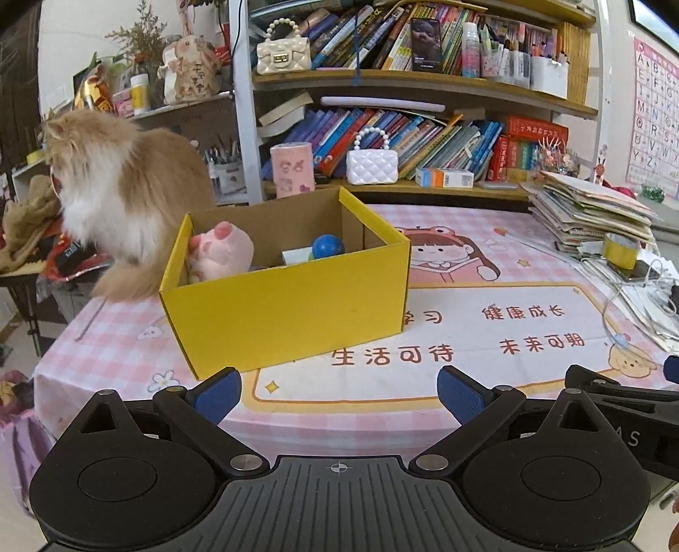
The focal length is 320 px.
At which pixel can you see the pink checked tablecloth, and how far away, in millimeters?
[488, 331], 369 millimeters

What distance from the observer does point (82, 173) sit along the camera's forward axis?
0.343 metres

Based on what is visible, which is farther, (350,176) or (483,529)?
(350,176)

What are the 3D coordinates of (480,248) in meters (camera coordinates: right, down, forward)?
(0.263, -0.085, 0.556)

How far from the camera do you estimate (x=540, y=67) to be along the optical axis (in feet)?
1.668

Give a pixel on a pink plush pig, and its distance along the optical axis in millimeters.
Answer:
[223, 250], 357 millimeters

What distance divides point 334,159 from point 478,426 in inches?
31.58

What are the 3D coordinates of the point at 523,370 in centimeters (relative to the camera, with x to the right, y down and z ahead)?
(20.7, 8.8, 31.1)

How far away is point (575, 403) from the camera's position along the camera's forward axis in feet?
0.242

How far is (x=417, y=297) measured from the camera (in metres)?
0.433

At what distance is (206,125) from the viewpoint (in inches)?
35.94

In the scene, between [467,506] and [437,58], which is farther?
[437,58]

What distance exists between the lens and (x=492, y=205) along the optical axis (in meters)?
0.765

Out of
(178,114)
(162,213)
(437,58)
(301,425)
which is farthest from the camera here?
(178,114)

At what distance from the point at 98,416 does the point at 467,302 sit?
1.414ft

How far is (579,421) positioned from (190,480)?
105 mm

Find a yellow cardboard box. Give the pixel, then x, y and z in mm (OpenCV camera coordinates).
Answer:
(288,305), at (-50, 12, 298)

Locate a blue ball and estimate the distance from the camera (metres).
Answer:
(327, 246), 0.403 metres

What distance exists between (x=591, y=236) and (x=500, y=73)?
0.434 meters

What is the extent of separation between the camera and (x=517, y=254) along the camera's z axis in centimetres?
53.8

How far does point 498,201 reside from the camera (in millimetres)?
759

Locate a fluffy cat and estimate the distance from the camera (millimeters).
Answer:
(123, 199), 400 millimeters
